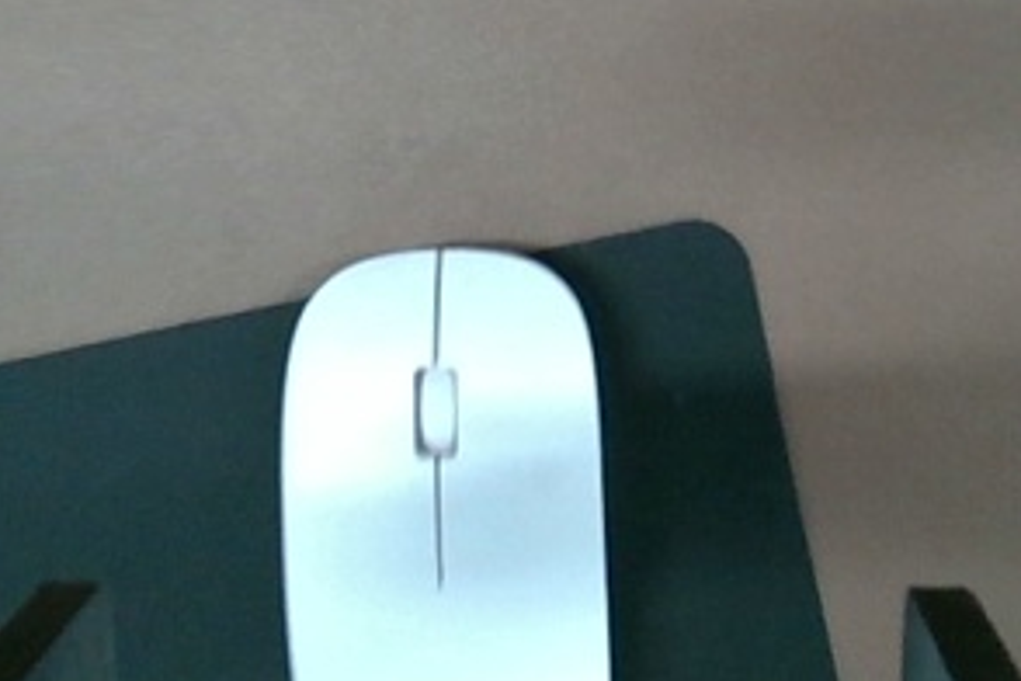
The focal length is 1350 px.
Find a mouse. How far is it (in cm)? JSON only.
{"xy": [446, 571], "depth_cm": 23.6}
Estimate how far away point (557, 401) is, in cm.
23.5
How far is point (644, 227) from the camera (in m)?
0.257
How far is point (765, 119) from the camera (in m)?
0.255
